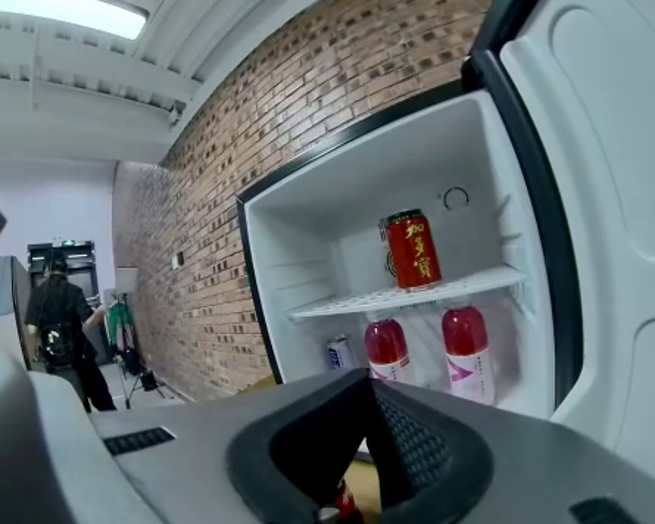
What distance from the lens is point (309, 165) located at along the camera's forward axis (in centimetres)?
28.5

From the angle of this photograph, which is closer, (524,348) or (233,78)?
(524,348)

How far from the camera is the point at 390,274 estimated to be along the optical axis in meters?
0.434

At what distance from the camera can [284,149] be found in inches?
33.82

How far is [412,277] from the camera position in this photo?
11.11 inches

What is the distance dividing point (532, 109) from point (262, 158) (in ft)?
3.324

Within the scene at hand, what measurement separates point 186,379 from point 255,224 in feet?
7.959

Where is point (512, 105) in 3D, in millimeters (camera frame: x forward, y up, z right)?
(101, 113, 123)

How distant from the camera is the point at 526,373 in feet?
0.740

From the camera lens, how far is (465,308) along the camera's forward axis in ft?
0.864

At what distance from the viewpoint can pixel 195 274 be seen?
1428 millimetres

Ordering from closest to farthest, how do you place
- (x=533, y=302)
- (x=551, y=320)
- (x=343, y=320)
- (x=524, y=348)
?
(x=551, y=320) < (x=533, y=302) < (x=524, y=348) < (x=343, y=320)

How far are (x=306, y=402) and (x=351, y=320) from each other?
42.9 centimetres

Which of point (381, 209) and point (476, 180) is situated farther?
point (381, 209)

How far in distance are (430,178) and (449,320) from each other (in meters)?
0.244

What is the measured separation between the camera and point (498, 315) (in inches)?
11.58

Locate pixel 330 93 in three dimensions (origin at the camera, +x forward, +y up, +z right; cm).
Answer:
(71.8, 62.1, -1.5)
